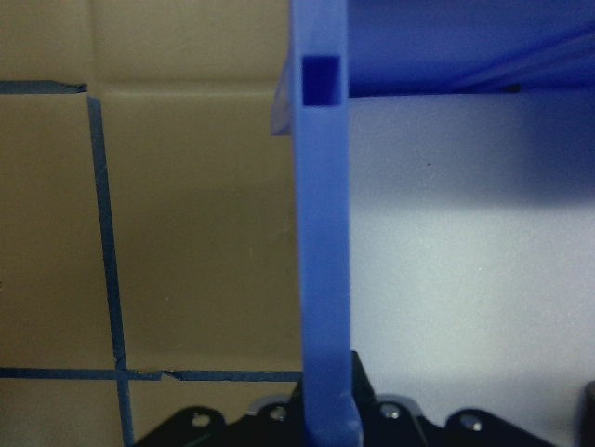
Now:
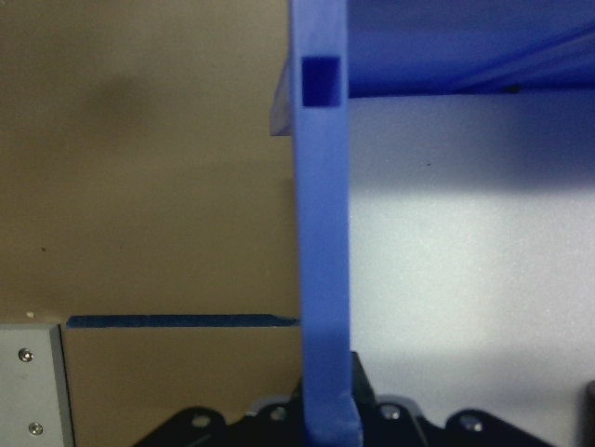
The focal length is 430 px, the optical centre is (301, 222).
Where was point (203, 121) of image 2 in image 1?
out of view
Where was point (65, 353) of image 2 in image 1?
out of view
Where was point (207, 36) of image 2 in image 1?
out of view
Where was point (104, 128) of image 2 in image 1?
out of view
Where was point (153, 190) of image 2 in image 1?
out of view
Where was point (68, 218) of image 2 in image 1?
out of view
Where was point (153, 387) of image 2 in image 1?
out of view
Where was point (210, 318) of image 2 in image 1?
out of view
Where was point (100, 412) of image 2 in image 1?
out of view
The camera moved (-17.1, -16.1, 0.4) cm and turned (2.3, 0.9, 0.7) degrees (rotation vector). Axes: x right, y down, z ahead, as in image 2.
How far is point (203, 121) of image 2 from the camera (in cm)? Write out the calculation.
In image 1: out of view, so can't triangulate
Depth ≈ 30.1 cm
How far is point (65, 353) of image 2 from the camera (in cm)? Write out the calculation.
In image 1: out of view, so can't triangulate
Depth ≈ 32.8 cm
